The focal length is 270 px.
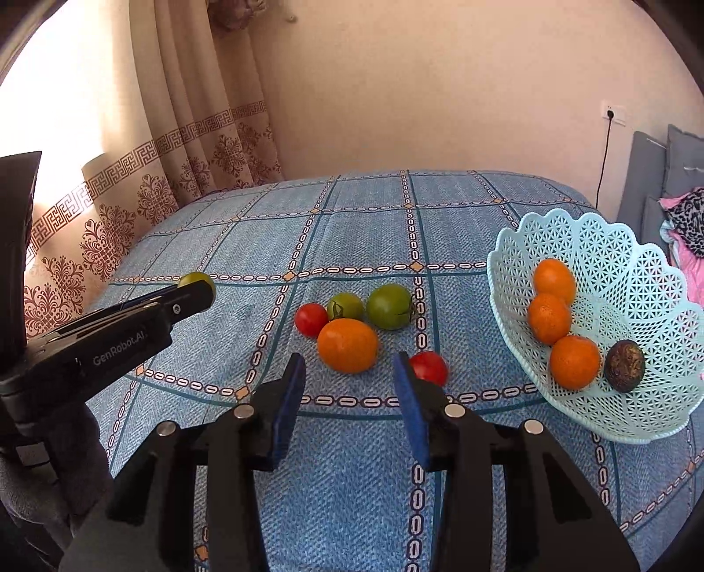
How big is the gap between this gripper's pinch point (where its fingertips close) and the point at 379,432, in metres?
0.06

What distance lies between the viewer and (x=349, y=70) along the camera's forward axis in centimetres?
76.8

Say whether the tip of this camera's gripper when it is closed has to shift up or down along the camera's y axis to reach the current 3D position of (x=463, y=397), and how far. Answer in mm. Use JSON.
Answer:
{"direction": "down", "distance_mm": 33}

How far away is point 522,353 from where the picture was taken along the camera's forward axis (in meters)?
0.13

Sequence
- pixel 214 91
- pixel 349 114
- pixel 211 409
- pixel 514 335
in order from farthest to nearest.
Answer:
pixel 349 114
pixel 214 91
pixel 211 409
pixel 514 335

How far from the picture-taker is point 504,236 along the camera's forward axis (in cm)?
18.4

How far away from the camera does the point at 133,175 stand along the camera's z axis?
0.42 m

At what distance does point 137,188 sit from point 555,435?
76.7 centimetres

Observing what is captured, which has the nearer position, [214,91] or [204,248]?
[204,248]

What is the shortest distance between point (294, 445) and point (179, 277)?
25.7cm

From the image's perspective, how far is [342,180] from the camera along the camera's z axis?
445 millimetres

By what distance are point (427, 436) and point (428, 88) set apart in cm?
109.7

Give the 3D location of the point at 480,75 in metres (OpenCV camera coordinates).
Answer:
(0.492, -0.806, 0.681)

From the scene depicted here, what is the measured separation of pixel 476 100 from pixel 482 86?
7.2 centimetres

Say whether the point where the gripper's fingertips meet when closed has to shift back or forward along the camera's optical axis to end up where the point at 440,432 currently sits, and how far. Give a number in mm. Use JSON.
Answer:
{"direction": "back", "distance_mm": 61}

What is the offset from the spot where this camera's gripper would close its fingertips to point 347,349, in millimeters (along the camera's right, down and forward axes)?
(-2, 0, 37)

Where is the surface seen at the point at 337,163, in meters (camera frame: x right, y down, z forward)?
(-0.049, -0.532, 1.048)

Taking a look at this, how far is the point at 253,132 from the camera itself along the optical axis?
2.956 ft

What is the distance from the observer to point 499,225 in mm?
274

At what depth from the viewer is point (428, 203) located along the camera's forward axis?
1.130 ft

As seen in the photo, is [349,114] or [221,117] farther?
[349,114]

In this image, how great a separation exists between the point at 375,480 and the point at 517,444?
0.10 metres

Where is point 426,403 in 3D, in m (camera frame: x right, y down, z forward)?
(0.025, 0.036, 0.080)

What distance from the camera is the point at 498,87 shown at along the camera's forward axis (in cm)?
69.5

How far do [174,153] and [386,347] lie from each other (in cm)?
66.4

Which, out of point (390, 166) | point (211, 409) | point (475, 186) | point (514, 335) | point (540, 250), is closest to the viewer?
point (514, 335)
